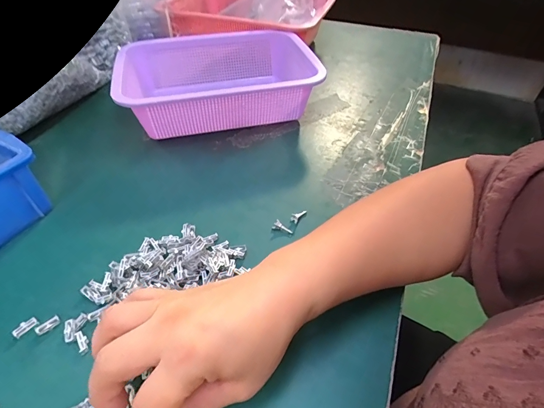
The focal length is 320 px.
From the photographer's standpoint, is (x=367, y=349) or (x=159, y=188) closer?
(x=367, y=349)

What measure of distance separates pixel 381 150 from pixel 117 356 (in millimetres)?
362

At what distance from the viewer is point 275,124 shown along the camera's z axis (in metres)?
0.451

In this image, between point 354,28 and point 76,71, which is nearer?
point 76,71

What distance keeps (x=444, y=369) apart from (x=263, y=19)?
525 mm

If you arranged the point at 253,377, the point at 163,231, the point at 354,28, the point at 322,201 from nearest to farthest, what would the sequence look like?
the point at 253,377, the point at 163,231, the point at 322,201, the point at 354,28

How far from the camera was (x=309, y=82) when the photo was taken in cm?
39.4

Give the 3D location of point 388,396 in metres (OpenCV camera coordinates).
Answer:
(0.080, 0.133, 0.223)

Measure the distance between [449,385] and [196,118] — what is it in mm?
367

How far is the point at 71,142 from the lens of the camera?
1.422 feet

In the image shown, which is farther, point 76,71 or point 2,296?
point 76,71

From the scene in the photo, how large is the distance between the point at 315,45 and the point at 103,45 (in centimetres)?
38.6

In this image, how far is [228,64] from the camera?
20.55 inches

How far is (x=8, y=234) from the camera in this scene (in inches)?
12.21

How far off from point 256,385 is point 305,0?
0.566 meters

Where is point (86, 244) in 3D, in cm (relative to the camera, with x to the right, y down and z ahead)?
(-18.3, 4.0, 31.8)

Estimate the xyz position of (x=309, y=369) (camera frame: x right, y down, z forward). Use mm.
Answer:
(27, 120, 233)

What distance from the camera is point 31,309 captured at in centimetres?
26.6

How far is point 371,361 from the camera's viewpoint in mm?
239

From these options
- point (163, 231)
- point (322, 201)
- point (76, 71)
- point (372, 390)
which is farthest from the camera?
point (76, 71)

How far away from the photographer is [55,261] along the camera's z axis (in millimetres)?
302

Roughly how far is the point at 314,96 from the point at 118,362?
1.472 feet

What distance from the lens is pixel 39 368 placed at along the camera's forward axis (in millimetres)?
235
